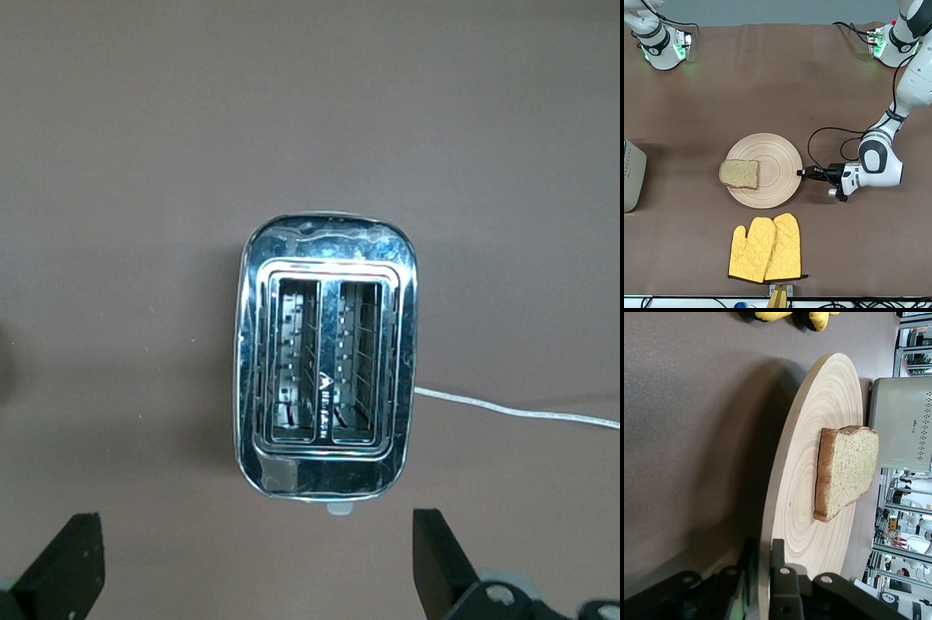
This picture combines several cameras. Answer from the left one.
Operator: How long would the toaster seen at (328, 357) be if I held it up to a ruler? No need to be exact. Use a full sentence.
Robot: In the real world, the longest dimension of the toaster seen at (328, 357) is about 25 cm.
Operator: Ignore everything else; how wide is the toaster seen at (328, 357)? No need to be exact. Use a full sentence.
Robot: The span of the toaster seen at (328, 357) from edge to edge is 15 cm.
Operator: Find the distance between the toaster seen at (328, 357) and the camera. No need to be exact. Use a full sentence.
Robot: The camera is separated from the toaster seen at (328, 357) by 45 cm.
